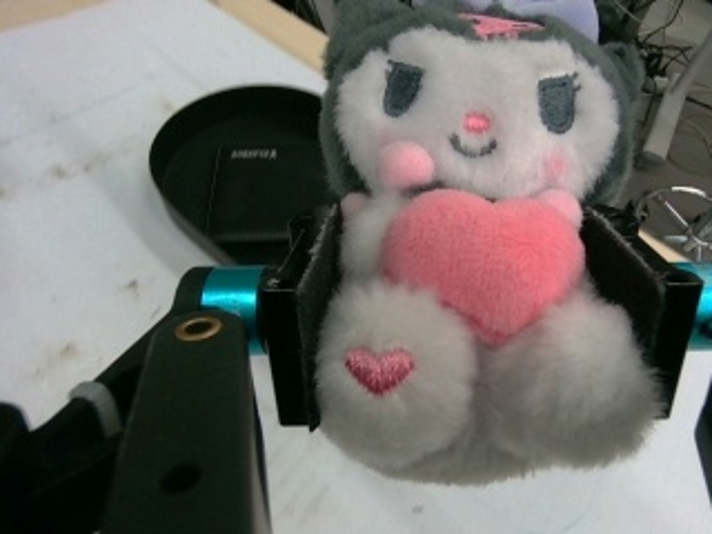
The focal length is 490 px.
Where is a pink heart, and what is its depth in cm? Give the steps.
Location: (495, 252)
Edges: (412, 203), (556, 300)
Apparent size = √((556 - 412)² + (300 - 203)²) = 174 px
Actual size ≈ 3.1 cm
Depth = focal length × actual size / apparent size = 490 × 3.1 / 174 = 8.7 cm
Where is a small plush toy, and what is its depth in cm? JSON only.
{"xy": [488, 383], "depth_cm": 8.3}
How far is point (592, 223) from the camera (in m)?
0.11
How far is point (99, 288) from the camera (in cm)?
30.2
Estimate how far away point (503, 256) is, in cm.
8.3
